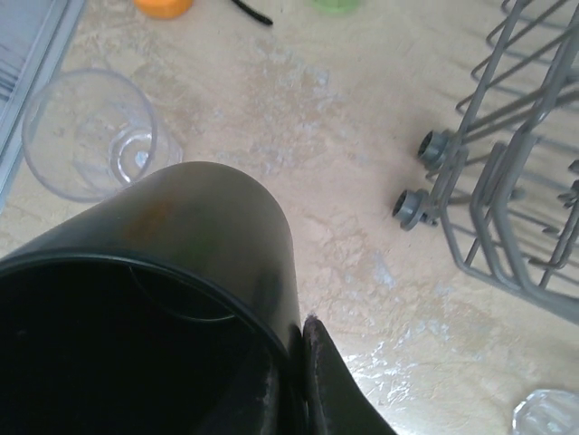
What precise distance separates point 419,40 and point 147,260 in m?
0.324

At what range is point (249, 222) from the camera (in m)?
0.107

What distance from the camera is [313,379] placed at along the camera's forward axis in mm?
65

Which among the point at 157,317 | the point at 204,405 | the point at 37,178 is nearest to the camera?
the point at 204,405

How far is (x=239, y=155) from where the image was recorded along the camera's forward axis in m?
0.306

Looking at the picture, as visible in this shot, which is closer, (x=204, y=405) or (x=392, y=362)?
(x=204, y=405)

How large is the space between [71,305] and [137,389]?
37mm

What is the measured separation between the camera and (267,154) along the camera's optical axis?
0.306m

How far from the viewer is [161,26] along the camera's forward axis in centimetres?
31.0

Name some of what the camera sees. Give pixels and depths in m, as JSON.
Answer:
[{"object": "mug", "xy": [200, 227], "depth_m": 0.087}]

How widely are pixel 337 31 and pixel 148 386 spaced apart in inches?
11.97

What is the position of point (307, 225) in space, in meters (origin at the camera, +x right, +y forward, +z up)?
(0.018, 0.304, -0.009)

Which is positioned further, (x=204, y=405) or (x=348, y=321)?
(x=348, y=321)

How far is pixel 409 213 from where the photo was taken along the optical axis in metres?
0.275

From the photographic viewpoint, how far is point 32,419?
96 millimetres

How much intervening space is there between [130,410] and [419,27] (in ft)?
1.130

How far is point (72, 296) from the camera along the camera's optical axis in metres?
0.116

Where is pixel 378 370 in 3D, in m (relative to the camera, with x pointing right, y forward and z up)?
(0.079, 0.300, -0.132)
